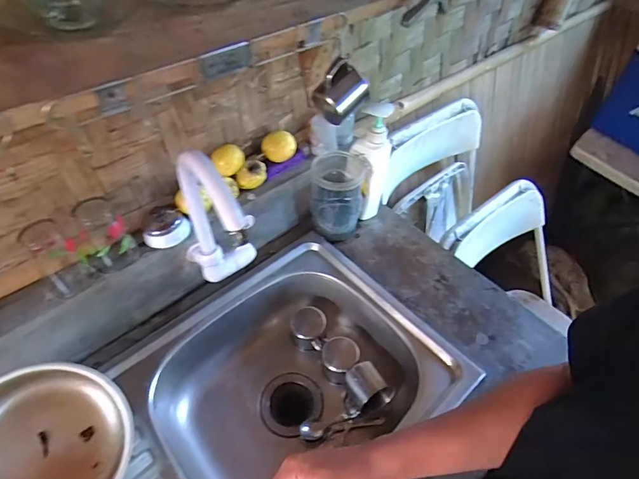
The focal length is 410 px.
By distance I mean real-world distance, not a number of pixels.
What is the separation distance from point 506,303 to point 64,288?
71.1 cm

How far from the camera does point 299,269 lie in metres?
0.758

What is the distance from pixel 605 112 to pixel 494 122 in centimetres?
42.2

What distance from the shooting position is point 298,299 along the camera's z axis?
79.9 centimetres

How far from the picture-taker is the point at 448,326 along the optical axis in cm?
68.3

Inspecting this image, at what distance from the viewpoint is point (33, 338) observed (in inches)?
22.02

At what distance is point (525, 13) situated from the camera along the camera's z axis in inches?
45.94

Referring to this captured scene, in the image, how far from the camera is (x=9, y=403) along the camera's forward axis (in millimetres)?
514

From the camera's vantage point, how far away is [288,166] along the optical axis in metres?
0.758

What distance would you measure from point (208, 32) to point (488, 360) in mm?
604

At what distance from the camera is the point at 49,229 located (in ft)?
1.751

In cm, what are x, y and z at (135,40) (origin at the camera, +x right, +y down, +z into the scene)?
(-18.5, -20.1, 40.9)

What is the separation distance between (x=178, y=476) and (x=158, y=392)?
5.54 inches

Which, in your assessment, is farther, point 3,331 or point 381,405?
point 381,405

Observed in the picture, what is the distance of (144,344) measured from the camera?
658 mm

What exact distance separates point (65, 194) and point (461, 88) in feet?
3.234

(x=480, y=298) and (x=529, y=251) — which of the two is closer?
(x=480, y=298)

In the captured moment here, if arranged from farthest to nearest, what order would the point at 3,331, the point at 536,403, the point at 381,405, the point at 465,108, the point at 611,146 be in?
the point at 611,146
the point at 465,108
the point at 381,405
the point at 3,331
the point at 536,403

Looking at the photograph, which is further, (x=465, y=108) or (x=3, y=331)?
(x=465, y=108)

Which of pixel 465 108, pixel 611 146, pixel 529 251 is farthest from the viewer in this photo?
pixel 529 251

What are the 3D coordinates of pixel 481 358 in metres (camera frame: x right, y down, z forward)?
(0.258, 0.189, 0.643)

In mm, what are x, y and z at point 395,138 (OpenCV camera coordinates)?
(173, -230, 924)

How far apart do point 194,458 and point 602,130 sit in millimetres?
1642
